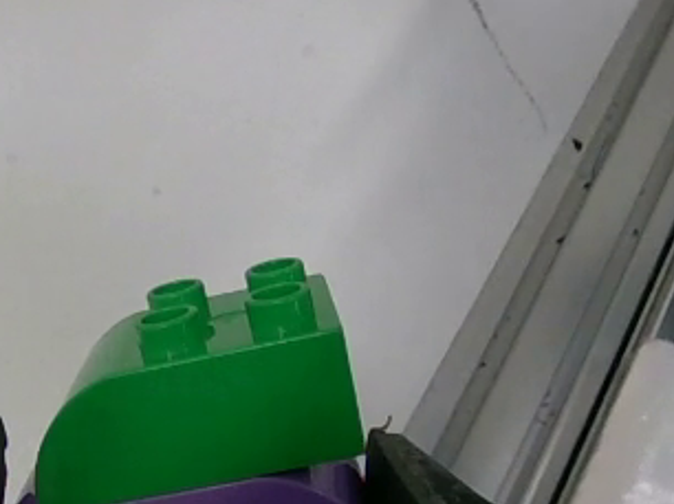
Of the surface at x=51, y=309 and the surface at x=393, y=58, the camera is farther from the surface at x=393, y=58.
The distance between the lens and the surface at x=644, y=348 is 36 cm.
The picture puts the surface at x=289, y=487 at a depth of 12 cm.
